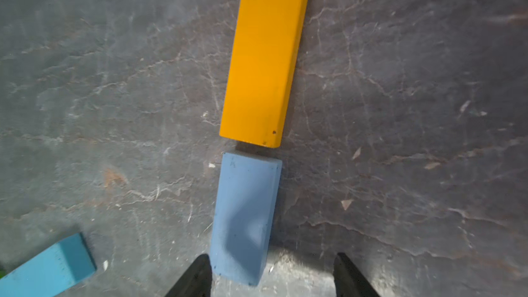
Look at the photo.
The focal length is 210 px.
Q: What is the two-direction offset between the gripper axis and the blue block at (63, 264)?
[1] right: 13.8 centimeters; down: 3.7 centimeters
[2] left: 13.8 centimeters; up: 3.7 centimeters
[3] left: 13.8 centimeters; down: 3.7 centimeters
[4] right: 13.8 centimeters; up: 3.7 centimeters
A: 3
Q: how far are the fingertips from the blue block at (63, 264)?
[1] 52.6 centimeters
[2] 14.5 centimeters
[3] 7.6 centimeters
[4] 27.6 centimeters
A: 2
